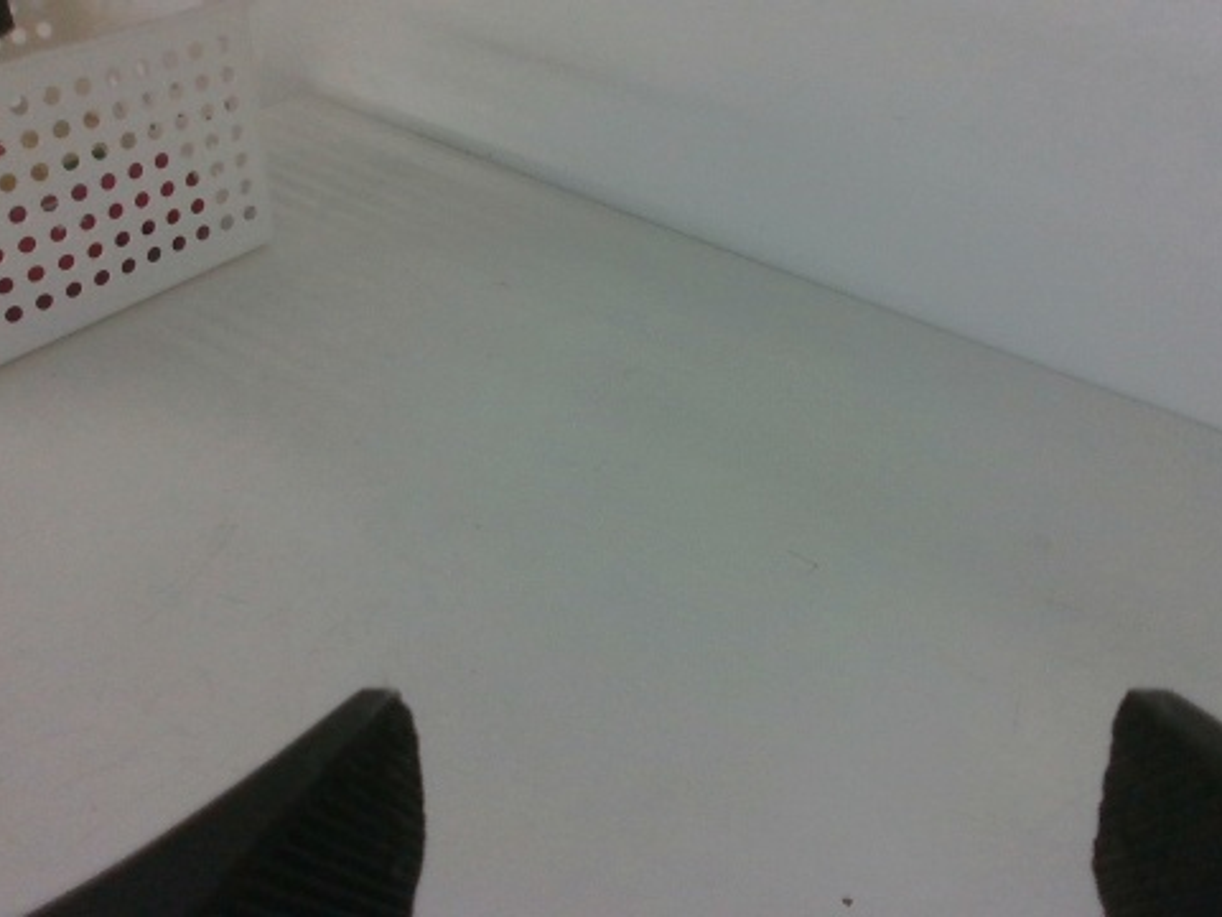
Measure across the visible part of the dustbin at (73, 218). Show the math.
Actual span ≈ 14.1 cm
Opposite edges: (19, 55), (105, 314)
Span in the image = sqrt((105 - 19)^2 + (314 - 55)^2) = 273 px
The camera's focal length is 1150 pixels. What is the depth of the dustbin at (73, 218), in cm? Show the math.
Depth = focal length * actual span / span in the image = 1150 * 14.1 / 273 = 59.4 cm
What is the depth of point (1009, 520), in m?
0.545
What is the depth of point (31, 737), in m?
0.424
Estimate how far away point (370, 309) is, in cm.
66.0
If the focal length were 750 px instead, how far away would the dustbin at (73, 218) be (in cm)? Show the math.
Depth = focal length * actual span / span in the image = 750 * 14.1 / 273 = 38.7 cm
